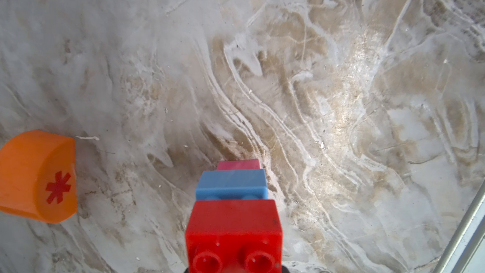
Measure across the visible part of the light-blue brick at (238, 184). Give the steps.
Physical size ≈ 3.1 cm
Edges: (197, 185), (266, 184)
Size in pixels = √((266 − 197)² + (185 − 184)²) = 69 px
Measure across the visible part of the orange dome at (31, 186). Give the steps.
Physical size ≈ 6.0 cm
Edges: (30, 131), (33, 219)
Size in pixels = √((33 − 30)² + (219 − 131)²) = 88 px
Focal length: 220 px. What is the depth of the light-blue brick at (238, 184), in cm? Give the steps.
Distance = focal length × physical size ÷ size in pixels = 220 × 3.1 ÷ 69 = 9.9 cm
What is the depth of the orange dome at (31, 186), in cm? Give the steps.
Distance = focal length × physical size ÷ size in pixels = 220 × 6.0 ÷ 88 = 15.0 cm
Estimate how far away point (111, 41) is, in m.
0.150
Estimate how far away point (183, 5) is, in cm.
14.1
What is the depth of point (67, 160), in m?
0.169
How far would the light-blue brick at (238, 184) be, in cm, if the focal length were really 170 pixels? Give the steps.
Distance = focal length × physical size ÷ size in pixels = 170 × 3.1 ÷ 69 = 7.6 cm
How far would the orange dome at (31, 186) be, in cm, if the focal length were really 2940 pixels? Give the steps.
Distance = focal length × physical size ÷ size in pixels = 2940 × 6.0 ÷ 88 = 200.5 cm
